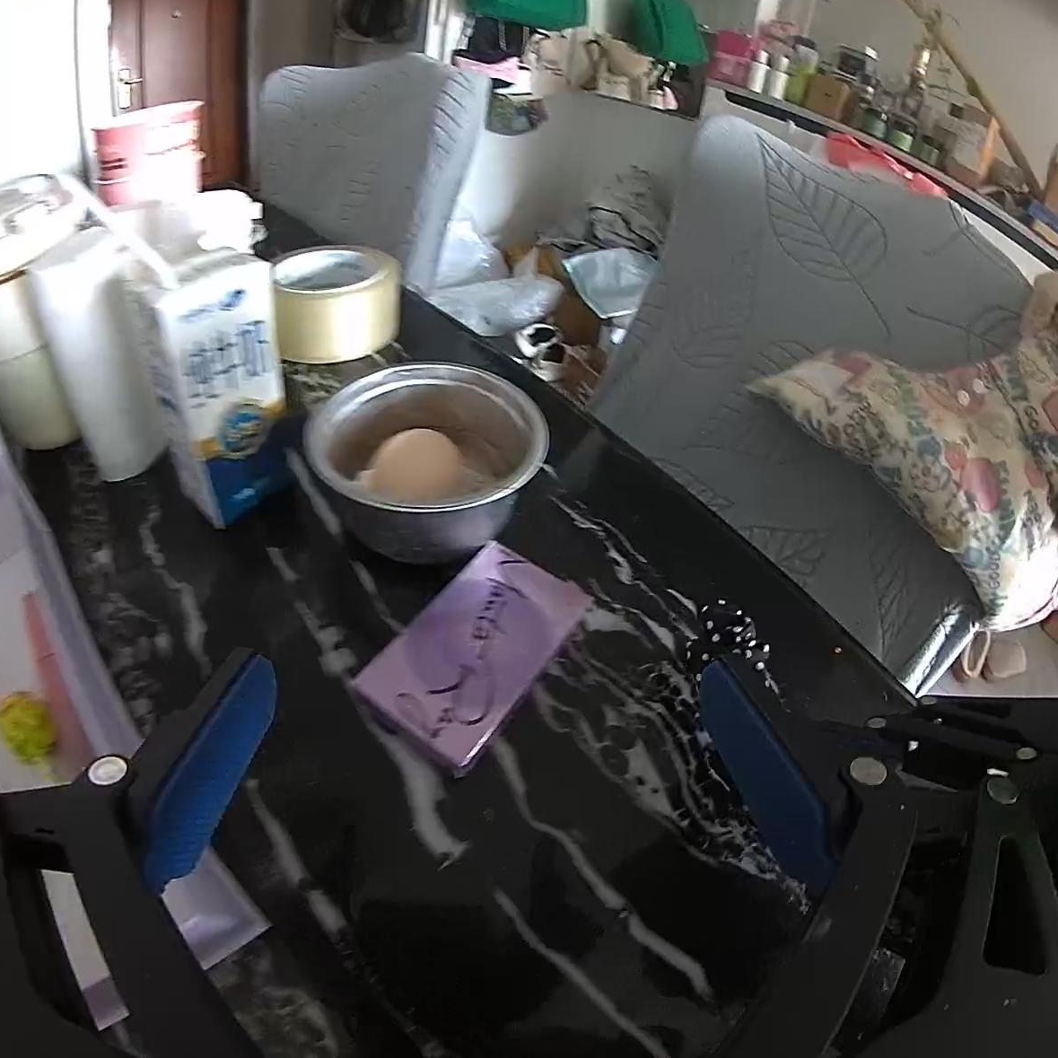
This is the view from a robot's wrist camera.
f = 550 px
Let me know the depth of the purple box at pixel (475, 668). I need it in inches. 7.7 inches.
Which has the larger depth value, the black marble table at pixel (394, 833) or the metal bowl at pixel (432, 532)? The metal bowl.
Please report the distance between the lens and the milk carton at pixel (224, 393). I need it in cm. 20.8 centimetres.
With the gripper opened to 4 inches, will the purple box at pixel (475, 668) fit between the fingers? Yes.
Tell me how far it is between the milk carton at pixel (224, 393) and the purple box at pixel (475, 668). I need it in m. 0.148 metres.
